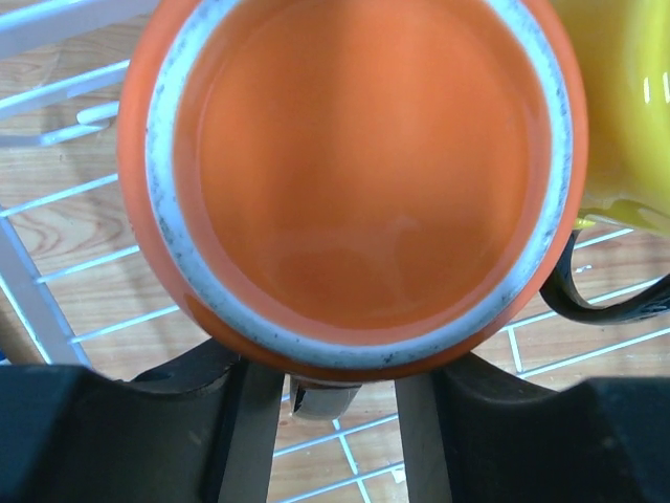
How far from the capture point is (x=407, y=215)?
0.070 m

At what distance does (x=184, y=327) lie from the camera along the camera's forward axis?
0.209m

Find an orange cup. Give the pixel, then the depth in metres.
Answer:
(345, 169), 0.068 metres

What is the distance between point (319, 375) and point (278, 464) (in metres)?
0.192

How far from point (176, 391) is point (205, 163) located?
35 millimetres

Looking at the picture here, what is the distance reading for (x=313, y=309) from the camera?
7.1 cm

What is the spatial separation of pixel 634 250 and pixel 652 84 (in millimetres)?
187

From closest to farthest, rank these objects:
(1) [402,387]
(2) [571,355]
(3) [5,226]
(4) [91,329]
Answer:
(1) [402,387], (3) [5,226], (4) [91,329], (2) [571,355]

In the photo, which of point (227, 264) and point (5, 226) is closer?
point (227, 264)

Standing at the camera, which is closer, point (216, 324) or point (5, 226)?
point (216, 324)

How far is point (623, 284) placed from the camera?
8.73 inches

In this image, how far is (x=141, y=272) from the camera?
0.654ft

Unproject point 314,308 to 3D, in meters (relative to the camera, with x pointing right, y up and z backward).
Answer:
(-0.005, -0.009, -0.071)

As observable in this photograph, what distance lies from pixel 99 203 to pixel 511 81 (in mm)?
187

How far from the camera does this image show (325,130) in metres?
0.066

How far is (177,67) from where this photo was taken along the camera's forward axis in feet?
0.191

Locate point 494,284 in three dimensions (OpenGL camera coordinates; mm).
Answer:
(27, -5, -72)

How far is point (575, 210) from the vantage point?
0.071 m
